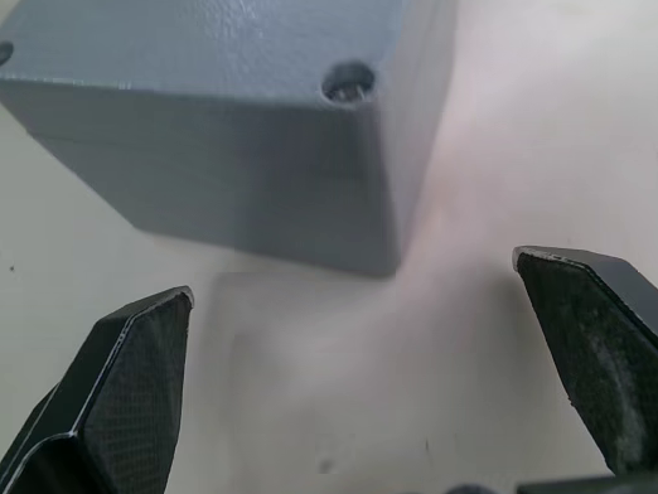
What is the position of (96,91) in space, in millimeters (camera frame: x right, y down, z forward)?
(-37, -25, 77)

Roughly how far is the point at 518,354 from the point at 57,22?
10.8cm

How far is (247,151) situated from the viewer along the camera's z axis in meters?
0.080

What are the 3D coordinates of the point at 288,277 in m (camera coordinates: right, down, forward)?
(-0.010, 0.007, 0.117)

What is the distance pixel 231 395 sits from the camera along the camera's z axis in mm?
106

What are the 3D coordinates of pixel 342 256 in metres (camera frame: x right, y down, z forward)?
(0.003, 0.002, 0.107)

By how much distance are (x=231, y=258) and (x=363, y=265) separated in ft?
0.112

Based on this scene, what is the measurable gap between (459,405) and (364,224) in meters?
0.041

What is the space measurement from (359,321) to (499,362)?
30 millimetres

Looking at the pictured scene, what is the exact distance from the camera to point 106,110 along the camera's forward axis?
0.080m

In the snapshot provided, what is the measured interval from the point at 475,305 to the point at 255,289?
0.050 metres

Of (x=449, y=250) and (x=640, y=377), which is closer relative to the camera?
(x=640, y=377)

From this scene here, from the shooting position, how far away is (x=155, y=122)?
0.262 ft

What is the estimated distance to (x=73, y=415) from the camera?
60 mm

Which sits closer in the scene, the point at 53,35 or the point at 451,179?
the point at 53,35

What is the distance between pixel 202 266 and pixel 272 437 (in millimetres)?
45

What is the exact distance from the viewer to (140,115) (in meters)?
0.079

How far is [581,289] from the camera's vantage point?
78 millimetres

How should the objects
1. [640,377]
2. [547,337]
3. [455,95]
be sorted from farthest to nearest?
1. [455,95]
2. [547,337]
3. [640,377]

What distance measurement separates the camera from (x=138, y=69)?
75mm

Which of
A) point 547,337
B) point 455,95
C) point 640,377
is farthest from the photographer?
point 455,95

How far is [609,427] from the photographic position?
7.4 cm

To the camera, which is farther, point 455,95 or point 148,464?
point 455,95
